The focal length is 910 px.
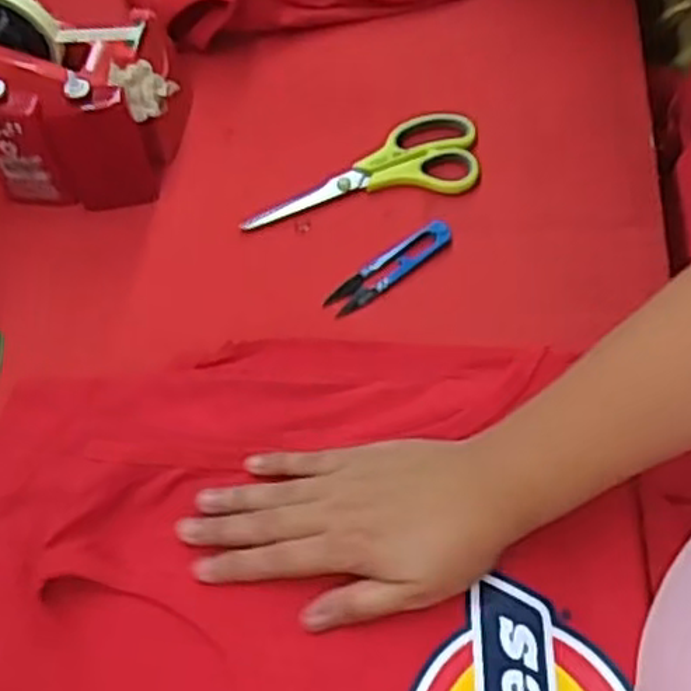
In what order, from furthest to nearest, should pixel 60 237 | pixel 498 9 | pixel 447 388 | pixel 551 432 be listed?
pixel 498 9 → pixel 60 237 → pixel 447 388 → pixel 551 432

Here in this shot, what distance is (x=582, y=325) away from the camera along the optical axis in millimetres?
610

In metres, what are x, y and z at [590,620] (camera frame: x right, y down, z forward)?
(0.136, 0.153, 0.501)

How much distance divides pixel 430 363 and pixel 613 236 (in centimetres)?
16.1

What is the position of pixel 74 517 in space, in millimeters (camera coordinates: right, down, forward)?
(-158, 101, 523)

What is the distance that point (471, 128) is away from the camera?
69.9cm

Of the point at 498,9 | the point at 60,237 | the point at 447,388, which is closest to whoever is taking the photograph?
the point at 447,388

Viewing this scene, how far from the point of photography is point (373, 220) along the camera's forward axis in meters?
0.67

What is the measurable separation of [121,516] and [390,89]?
0.39m

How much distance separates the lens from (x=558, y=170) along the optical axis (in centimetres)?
67.4

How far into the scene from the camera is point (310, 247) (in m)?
0.66

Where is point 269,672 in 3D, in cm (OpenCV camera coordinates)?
(-4.2, 18.3, 49.9)

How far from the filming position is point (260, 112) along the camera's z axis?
2.324 feet

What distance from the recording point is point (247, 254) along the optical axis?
665 millimetres

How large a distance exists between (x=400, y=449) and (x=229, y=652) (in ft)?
0.50

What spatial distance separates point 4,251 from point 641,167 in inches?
18.55

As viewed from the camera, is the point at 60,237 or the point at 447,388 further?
the point at 60,237

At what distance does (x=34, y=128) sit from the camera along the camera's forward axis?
0.62 metres

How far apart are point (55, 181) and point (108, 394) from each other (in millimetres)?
186

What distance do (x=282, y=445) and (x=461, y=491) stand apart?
130 millimetres

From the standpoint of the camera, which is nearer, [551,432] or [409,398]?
[551,432]

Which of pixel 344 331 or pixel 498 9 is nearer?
pixel 344 331

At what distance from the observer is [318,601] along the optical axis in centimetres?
50.8
